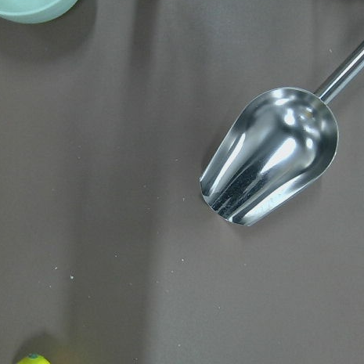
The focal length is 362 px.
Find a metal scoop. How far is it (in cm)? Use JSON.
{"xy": [271, 157], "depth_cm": 36.0}
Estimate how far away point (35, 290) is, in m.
0.383
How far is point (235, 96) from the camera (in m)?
0.390
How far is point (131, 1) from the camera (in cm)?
40.1
